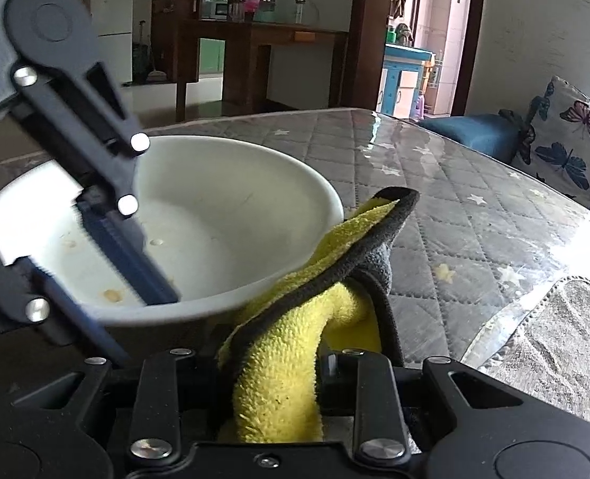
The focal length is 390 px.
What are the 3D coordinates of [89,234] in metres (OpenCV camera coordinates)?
(-0.080, -0.002, 0.140)

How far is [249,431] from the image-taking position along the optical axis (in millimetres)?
79

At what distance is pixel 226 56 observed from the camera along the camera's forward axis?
10.131 ft

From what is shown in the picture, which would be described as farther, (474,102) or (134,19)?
(134,19)

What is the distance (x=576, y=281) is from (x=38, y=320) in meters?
0.352

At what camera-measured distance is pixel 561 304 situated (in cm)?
24.1

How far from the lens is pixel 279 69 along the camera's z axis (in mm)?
2718

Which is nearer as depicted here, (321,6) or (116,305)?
(116,305)

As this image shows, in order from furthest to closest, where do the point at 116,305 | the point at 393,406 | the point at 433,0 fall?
the point at 433,0 > the point at 116,305 > the point at 393,406

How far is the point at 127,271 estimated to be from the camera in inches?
5.84

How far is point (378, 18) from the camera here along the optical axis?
2.167 meters

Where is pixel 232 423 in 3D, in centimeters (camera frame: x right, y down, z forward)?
(-1.4, 4.4, 8.6)

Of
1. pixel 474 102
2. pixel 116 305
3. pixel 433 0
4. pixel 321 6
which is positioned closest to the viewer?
pixel 116 305

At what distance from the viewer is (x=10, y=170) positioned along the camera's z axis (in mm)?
330

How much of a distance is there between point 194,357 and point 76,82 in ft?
0.359

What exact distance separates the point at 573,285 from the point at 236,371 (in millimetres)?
293

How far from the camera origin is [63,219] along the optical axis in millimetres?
247

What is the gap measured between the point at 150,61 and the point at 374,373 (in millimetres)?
4683

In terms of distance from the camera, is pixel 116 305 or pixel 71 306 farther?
pixel 116 305

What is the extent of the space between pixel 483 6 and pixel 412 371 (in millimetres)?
2085

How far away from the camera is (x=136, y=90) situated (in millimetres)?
3503

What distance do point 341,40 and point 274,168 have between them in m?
2.304

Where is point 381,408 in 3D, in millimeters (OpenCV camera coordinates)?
(17, 32, 70)
